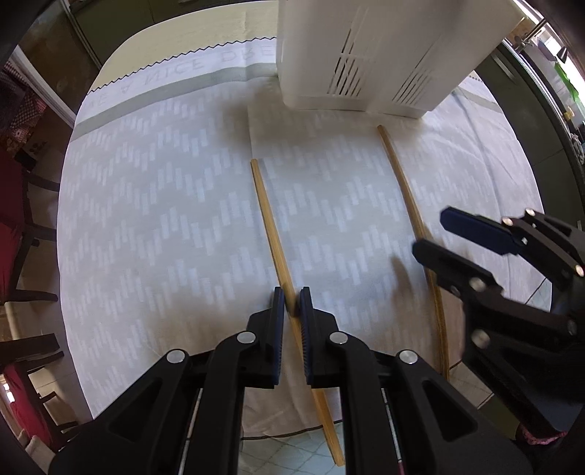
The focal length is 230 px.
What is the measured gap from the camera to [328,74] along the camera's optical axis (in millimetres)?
112

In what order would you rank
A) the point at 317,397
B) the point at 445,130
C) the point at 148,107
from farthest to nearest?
the point at 445,130, the point at 148,107, the point at 317,397

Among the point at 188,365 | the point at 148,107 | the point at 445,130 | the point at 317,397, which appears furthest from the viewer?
the point at 445,130

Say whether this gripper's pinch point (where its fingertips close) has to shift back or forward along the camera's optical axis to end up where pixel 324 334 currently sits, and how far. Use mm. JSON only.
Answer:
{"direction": "back", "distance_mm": 45}

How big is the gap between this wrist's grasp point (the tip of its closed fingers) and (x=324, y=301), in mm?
21

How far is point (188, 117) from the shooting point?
143 millimetres

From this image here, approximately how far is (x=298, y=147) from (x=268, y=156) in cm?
2.2

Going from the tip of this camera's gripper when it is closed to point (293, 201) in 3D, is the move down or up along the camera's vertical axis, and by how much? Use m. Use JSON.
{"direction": "up", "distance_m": 0.058}

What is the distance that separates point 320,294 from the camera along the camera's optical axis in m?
0.132

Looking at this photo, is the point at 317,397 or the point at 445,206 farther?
the point at 445,206

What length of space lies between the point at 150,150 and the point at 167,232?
2.69 inches

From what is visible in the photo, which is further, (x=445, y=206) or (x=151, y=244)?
(x=445, y=206)

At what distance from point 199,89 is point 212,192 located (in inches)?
3.95

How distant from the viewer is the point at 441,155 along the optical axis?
0.159 m

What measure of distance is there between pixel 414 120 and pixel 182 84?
210mm

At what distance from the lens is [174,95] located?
0.145 m

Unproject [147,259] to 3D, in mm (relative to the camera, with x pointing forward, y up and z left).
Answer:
(125, -13, 93)

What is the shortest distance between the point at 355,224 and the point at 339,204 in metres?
0.016

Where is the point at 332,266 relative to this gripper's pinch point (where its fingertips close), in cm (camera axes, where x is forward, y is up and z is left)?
(0.5, 1.9, -2.6)

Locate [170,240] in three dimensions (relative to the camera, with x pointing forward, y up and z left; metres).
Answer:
(0.128, -0.001, 0.076)

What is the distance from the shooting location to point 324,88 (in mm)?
126

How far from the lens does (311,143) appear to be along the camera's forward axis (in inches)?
5.78

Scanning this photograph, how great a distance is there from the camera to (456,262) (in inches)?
3.72

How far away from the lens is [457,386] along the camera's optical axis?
4.90 inches

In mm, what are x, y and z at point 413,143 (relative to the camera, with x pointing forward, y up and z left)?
(157, 82, -104)

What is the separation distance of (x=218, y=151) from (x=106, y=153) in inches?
4.21

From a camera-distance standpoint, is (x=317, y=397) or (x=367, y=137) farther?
(x=367, y=137)
